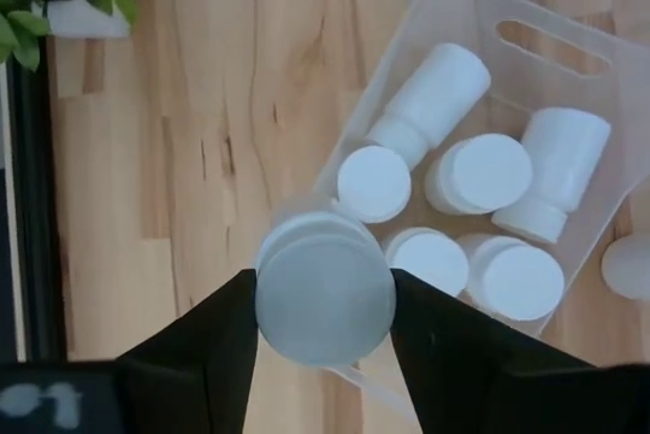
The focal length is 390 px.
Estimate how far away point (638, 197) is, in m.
0.239
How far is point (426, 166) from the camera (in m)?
0.256
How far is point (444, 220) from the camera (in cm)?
25.7
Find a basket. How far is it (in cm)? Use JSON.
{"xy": [578, 56], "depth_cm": 24.5}
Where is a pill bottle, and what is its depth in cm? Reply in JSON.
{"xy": [324, 293], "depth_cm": 9.6}
